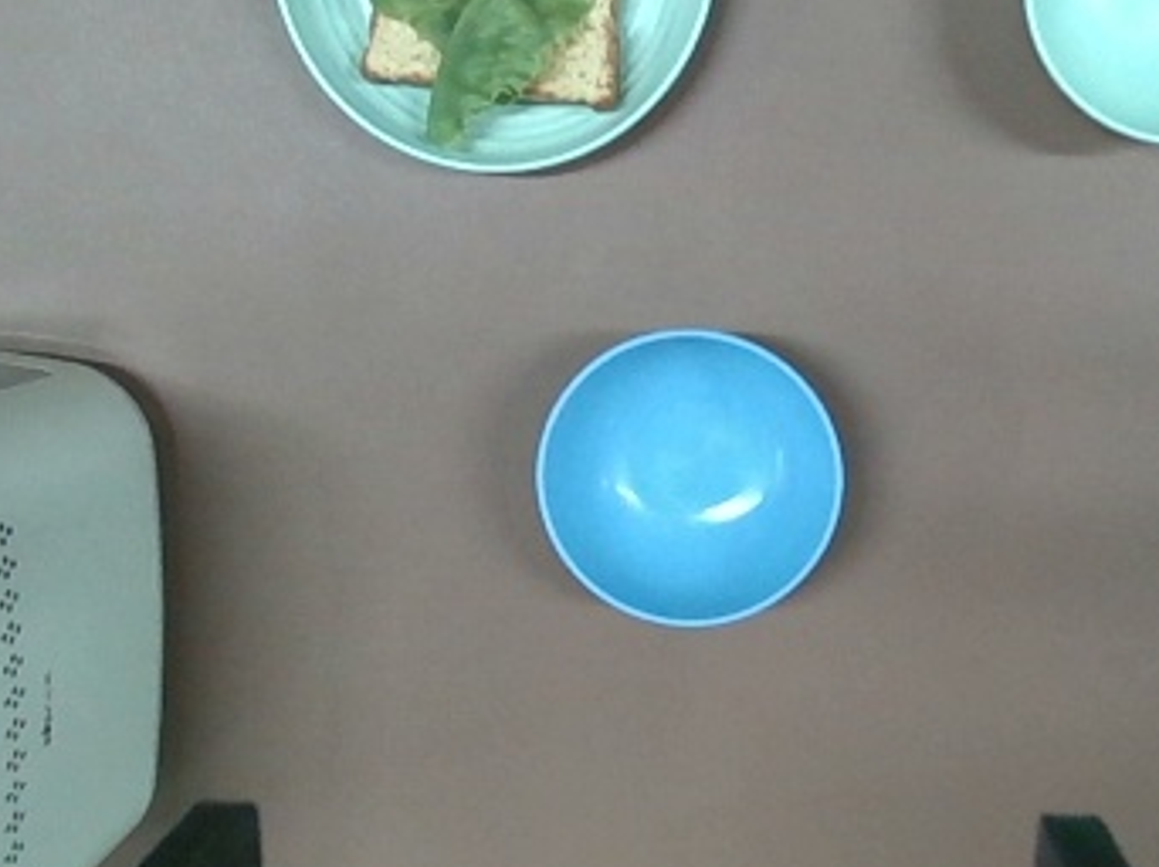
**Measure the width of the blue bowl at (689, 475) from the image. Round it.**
14 cm

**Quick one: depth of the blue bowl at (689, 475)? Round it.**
63 cm

